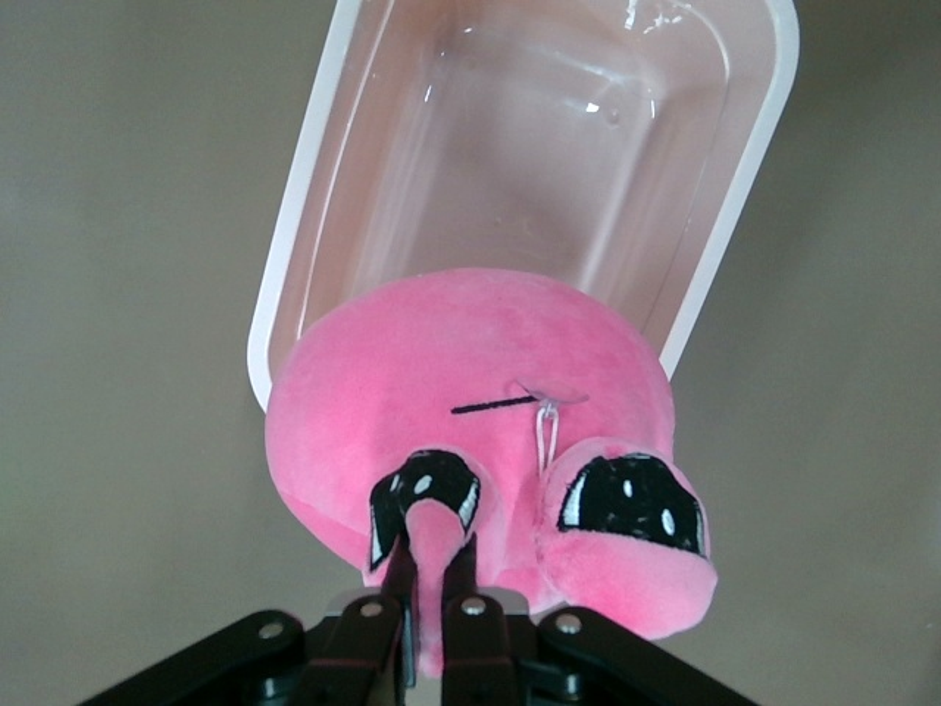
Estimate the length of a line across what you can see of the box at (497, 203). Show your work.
Actual size ≈ 25.1 cm
Endpoints: (283, 203), (743, 203)
Size in the image = 743 - 283 = 460 px
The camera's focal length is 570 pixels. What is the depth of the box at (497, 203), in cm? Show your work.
Distance from the camera = focal length * actual size / size in the image = 570 * 25.1 / 460 = 31.1 cm
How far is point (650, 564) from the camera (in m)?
0.163
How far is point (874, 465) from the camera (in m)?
0.489
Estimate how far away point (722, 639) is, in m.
0.524
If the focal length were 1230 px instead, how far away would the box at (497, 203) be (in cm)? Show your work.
Distance from the camera = focal length * actual size / size in the image = 1230 * 25.1 / 460 = 67.1 cm
